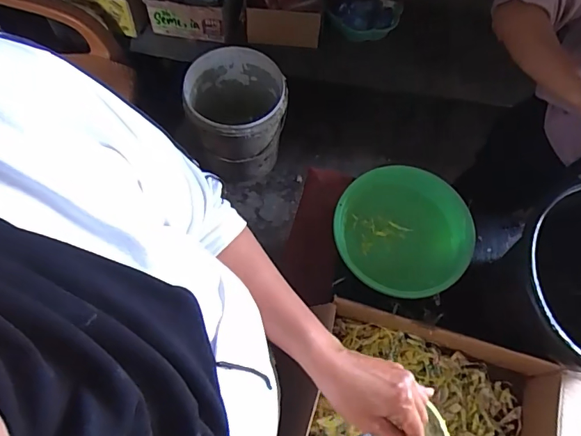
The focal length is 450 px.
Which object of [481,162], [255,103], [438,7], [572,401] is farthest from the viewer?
[255,103]

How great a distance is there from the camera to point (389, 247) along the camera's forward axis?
794 millimetres

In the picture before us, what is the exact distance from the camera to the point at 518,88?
136.5 centimetres

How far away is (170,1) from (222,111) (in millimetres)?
355

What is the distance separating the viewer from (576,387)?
0.64m

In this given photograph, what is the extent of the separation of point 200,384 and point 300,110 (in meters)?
1.48

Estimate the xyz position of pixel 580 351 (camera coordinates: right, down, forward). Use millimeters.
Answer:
(355, 163, 541)

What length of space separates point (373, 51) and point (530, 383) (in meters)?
1.14

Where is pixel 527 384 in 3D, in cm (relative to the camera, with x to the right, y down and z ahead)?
(38.0, 26.7, 71.3)

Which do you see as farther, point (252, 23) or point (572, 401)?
point (252, 23)

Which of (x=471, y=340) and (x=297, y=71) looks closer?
(x=471, y=340)

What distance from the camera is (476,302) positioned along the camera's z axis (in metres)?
0.75

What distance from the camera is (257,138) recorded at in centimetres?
133.6

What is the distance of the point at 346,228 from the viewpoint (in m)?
0.81

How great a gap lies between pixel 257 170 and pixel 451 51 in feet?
2.43

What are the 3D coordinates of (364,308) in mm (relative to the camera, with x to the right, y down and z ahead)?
(111, 135, 668)

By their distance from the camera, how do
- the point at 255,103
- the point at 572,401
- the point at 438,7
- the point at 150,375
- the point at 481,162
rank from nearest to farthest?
the point at 150,375 < the point at 572,401 < the point at 481,162 < the point at 438,7 < the point at 255,103

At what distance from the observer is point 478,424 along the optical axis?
0.68m

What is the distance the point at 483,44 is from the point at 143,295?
143.0 centimetres

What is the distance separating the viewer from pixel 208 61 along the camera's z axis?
1.42 m

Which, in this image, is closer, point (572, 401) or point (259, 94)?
point (572, 401)

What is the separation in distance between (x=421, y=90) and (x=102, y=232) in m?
1.45

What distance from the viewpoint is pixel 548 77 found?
2.063ft
